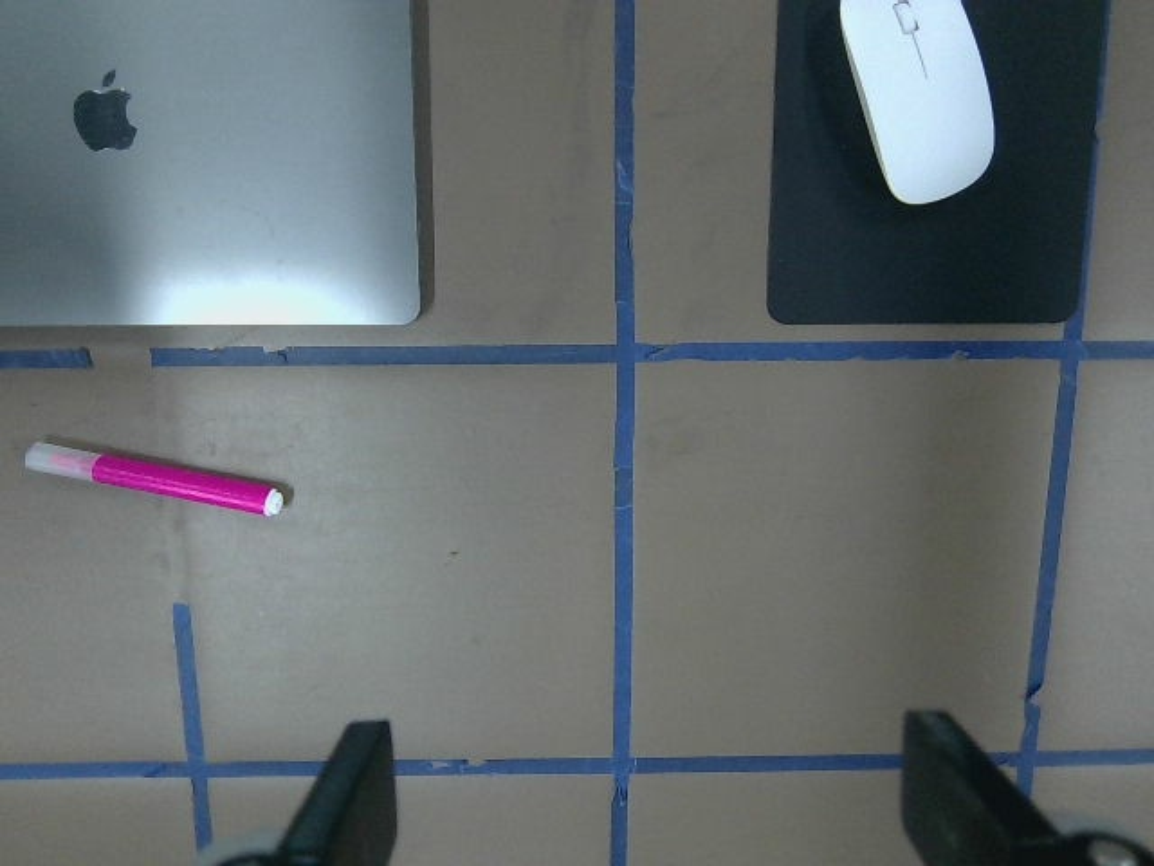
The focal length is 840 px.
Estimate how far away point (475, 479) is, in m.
0.454
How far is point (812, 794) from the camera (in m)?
0.492
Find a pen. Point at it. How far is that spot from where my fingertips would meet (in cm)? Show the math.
Where the fingertips would meet: pixel (642, 735), depth ≈ 16.0 cm
Pen: pixel (155, 480), depth ≈ 44.1 cm
Forward = object depth - fingertip depth = 44.1 - 16.0 = 28.1 cm
Right of the fingertips ≈ -23.5 cm
Down from the fingertips ≈ -3.3 cm
Total distance = √(forward² + right² + down²) = √(28.1² + (-23.5)² + (-3.3)²) = 36.8 cm
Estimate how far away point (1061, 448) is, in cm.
45.5
